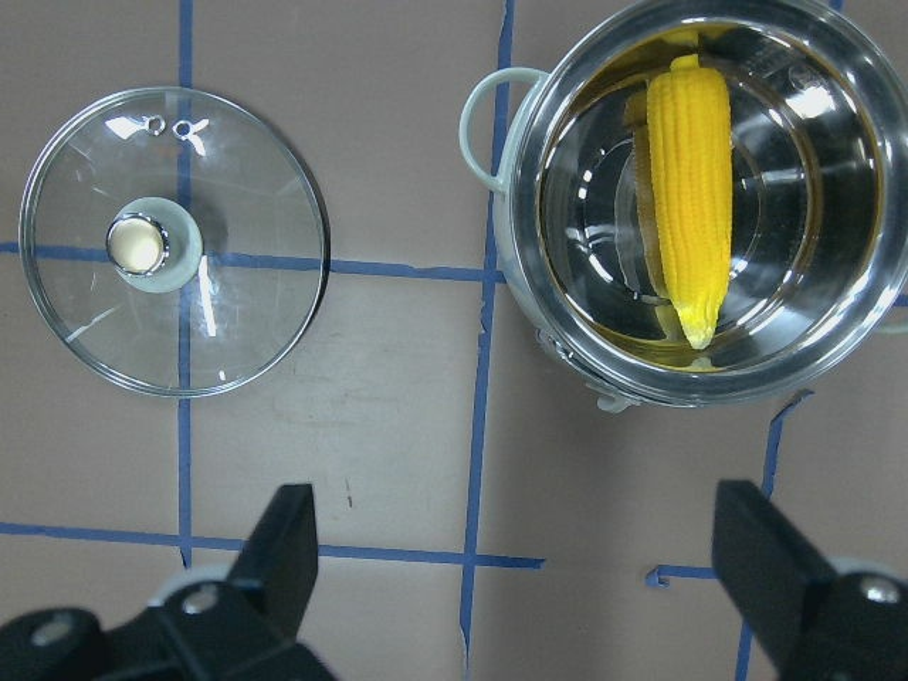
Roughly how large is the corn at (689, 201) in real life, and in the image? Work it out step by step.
Real span ≈ 18.6 cm
Edge pixels: (687, 56), (693, 348)
Apparent span = √((693 - 687)² + (348 - 56)²) = 292 px
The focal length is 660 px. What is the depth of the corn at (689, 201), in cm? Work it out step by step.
Depth = focal length × real span / apparent span = 660 × 18.6 / 292 = 42.0 cm
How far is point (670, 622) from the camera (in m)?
0.556
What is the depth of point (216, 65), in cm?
49.6
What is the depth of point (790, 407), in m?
0.528
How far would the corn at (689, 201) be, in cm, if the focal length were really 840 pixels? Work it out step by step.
Depth = focal length × real span / apparent span = 840 × 18.6 / 292 = 53.5 cm
